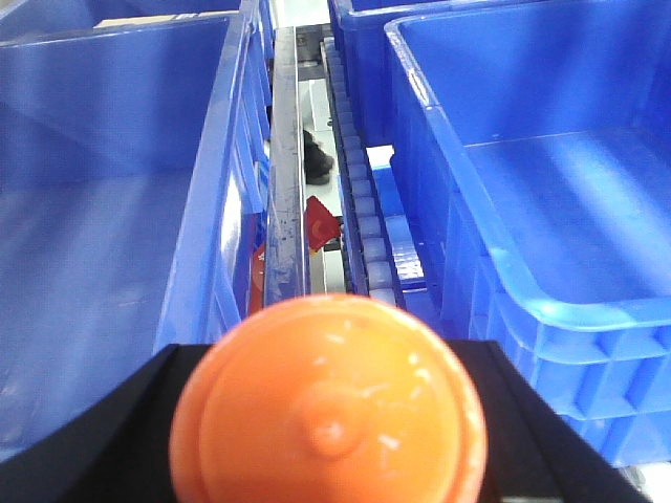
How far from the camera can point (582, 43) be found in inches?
22.50

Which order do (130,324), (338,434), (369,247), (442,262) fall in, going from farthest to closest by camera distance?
(369,247) → (130,324) → (442,262) → (338,434)

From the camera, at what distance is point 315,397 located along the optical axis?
0.258 feet

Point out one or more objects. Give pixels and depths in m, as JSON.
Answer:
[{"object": "orange ball", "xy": [327, 419], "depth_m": 0.077}]

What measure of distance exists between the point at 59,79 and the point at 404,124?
36.9 centimetres

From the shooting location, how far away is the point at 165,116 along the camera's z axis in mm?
588

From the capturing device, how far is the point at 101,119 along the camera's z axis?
58.7 cm

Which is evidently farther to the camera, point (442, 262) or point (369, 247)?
point (369, 247)

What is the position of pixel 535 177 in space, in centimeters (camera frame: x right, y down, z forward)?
(24.1, -5.8, 59.1)

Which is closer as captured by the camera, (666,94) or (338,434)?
(338,434)

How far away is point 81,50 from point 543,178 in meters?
0.518

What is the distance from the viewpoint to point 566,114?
0.627 meters

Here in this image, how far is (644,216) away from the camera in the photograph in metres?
0.522

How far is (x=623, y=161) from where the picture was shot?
589 mm

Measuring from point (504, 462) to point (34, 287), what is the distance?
531mm

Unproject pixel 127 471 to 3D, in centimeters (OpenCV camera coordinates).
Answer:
(-3.0, 3.7, 7.9)

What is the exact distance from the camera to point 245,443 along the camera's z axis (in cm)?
7.7

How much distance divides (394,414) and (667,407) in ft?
0.847
